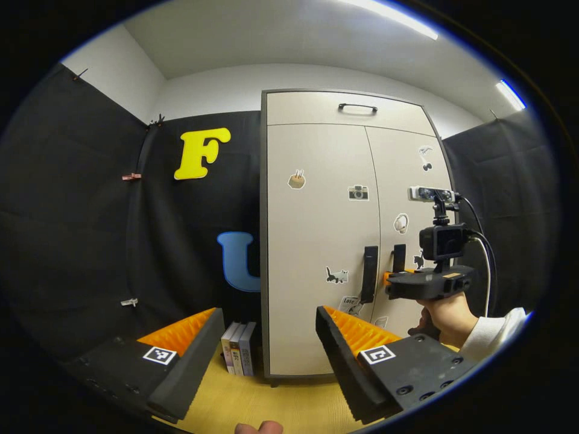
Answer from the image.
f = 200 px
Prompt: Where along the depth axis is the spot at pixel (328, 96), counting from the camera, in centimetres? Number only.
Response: 46.5

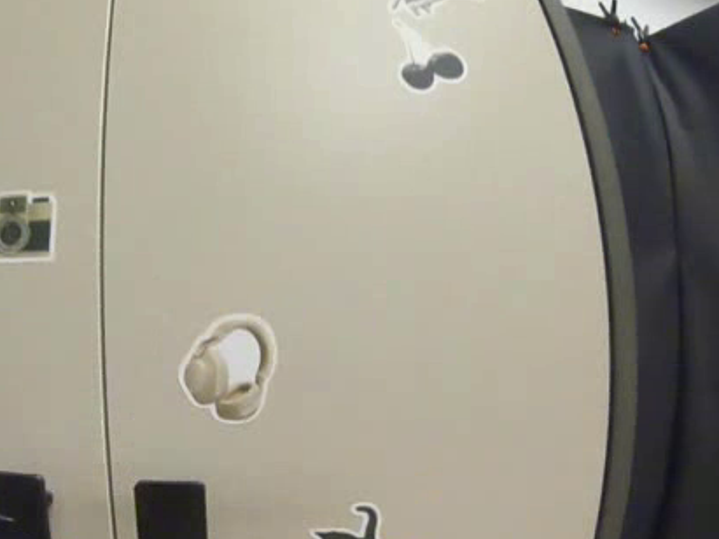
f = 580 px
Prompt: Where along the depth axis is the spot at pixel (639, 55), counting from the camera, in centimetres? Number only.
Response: 89.3

